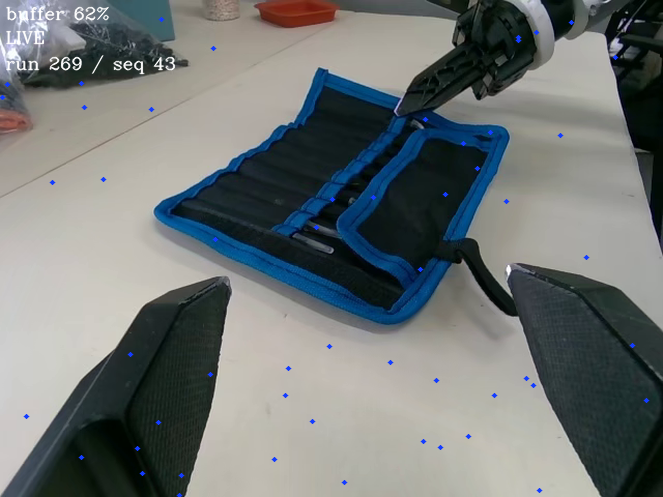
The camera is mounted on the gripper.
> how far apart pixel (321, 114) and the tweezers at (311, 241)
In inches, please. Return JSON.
{"value_in": 6.5}
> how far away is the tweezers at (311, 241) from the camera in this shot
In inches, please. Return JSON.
{"value_in": 8.7}
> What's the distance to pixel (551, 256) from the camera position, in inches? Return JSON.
{"value_in": 9.0}
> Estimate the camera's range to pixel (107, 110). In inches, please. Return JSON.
{"value_in": 15.4}
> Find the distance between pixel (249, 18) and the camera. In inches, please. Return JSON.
{"value_in": 27.4}
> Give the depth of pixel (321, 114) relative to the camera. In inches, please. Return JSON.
{"value_in": 13.6}
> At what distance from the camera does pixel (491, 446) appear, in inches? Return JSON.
{"value_in": 5.9}
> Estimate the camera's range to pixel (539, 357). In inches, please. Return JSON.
{"value_in": 3.4}
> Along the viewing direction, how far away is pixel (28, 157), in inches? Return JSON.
{"value_in": 12.2}
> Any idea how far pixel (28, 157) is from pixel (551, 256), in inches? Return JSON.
{"value_in": 14.7}
